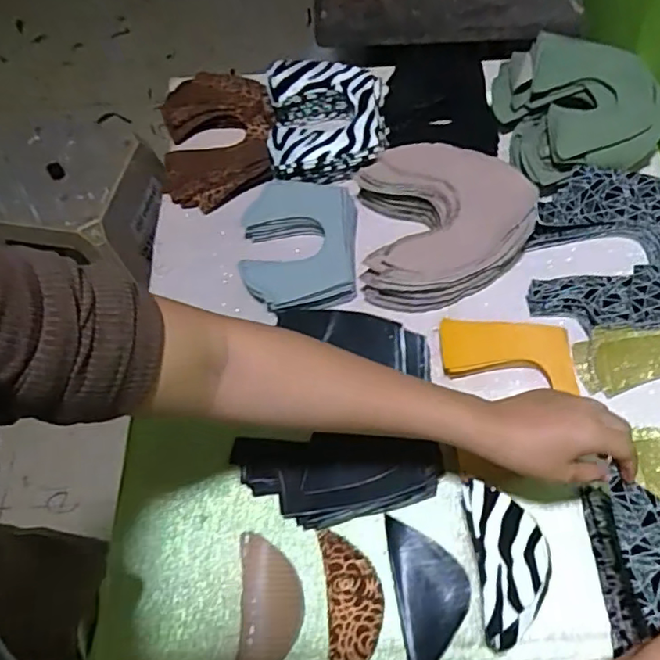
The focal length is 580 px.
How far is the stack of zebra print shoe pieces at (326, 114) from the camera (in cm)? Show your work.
Edges: (326, 60), (326, 182)
Actual size ≈ 14.8 cm
Apparent size = 182 − 60 = 122 px
Distance from the camera = focal length × actual size ÷ apparent size = 580 × 14.8 ÷ 122 = 70.4 cm
